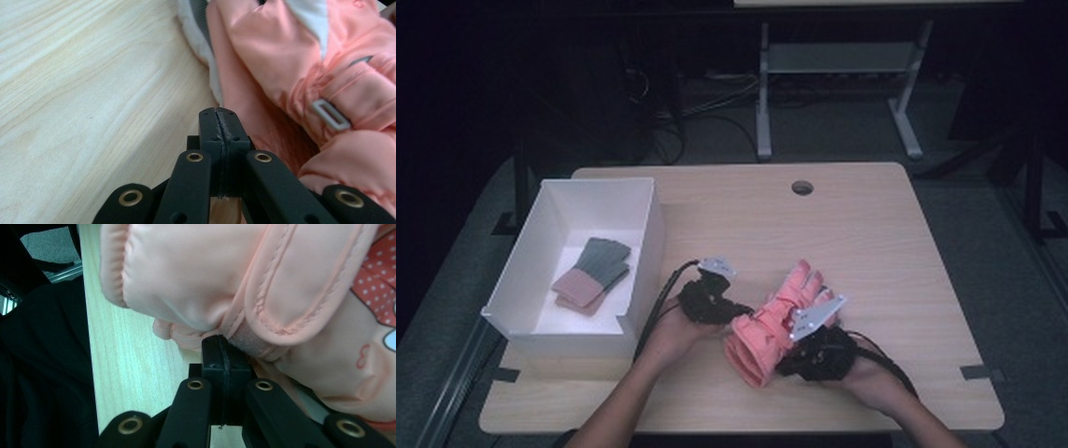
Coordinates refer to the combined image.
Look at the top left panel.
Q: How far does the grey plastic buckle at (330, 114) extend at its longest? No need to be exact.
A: 2 centimetres
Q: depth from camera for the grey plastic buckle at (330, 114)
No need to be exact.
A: 10 centimetres
